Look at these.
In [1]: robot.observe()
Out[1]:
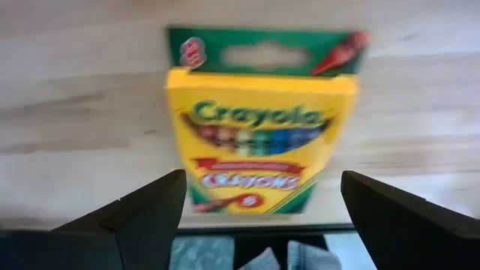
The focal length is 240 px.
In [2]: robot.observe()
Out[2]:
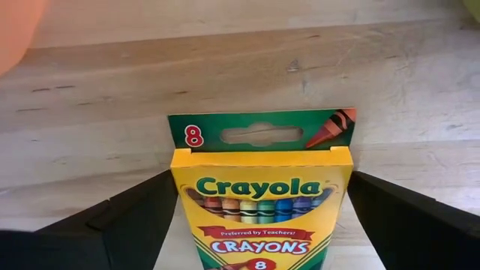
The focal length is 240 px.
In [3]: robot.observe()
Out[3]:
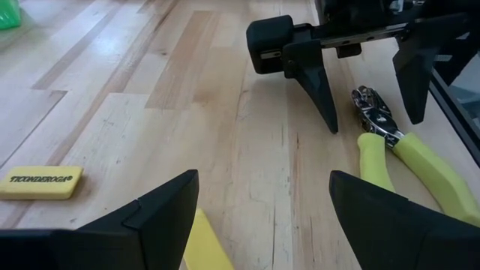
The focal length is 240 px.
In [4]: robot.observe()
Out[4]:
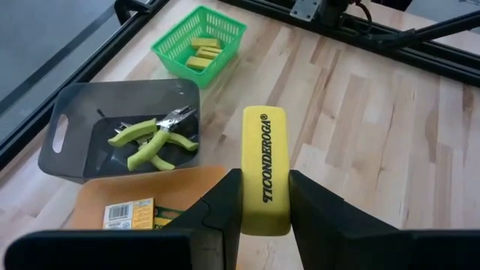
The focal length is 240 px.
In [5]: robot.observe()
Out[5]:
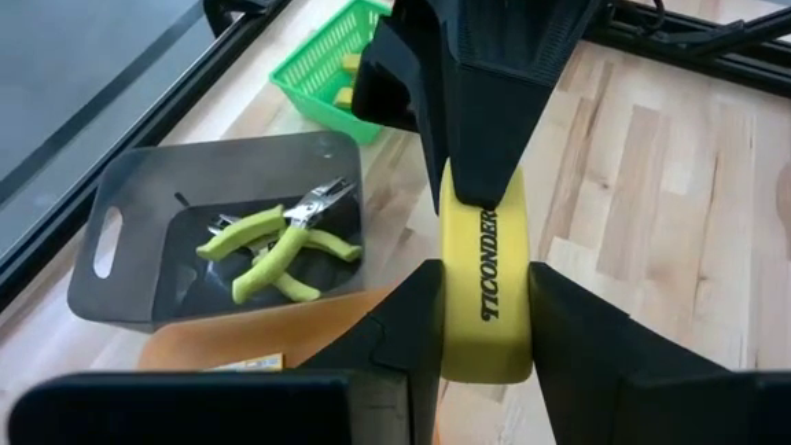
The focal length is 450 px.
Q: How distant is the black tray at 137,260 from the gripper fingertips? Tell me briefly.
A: 35.6 cm away.
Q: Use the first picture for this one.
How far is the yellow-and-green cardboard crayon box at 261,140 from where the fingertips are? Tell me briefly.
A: Looks like 1.9 cm.
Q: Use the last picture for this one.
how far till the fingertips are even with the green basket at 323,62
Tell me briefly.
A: 39.7 cm more.
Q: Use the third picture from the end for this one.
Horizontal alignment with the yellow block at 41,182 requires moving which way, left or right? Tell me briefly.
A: Left, I think.
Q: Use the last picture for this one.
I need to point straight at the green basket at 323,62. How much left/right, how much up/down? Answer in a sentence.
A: Move 13.9 cm left and 3.6 cm up to align with the green basket at 323,62.
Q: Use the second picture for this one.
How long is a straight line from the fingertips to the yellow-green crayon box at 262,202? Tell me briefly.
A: Approximately 1.1 cm.
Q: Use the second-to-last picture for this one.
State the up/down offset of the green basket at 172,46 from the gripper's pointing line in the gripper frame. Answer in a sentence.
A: The green basket at 172,46 is 6.3 cm up.
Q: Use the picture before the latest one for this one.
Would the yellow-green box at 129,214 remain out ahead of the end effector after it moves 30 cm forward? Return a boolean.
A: false
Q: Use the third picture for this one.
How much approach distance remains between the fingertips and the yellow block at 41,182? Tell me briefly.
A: 4.6 cm in the pointing direction.
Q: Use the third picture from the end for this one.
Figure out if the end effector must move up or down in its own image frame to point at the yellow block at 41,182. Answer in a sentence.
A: I'd say down.
